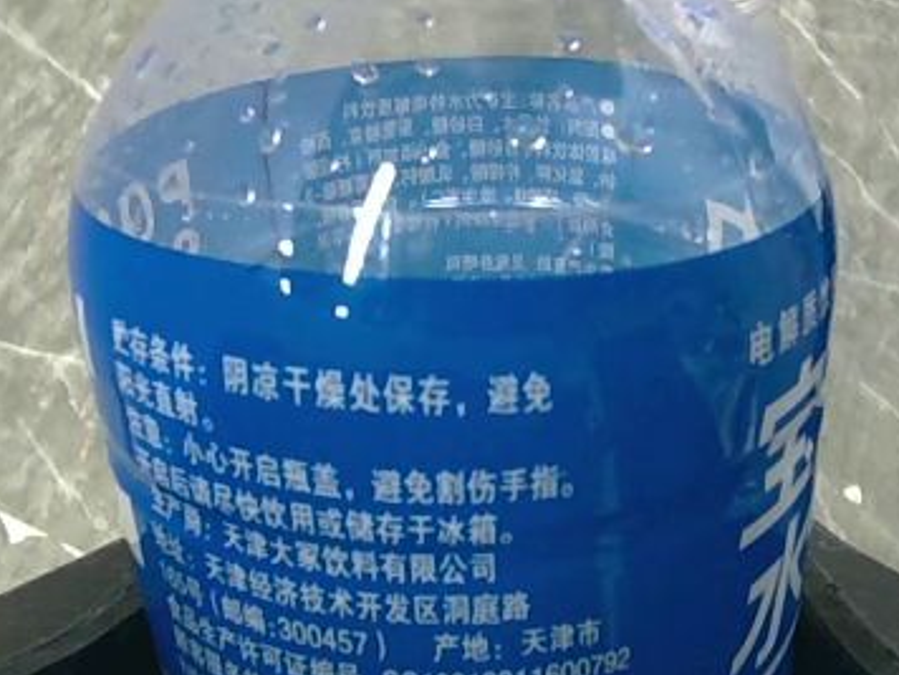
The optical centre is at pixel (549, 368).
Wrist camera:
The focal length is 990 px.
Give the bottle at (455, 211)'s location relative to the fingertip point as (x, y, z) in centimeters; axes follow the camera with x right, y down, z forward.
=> (0.0, -2.8, -8.3)
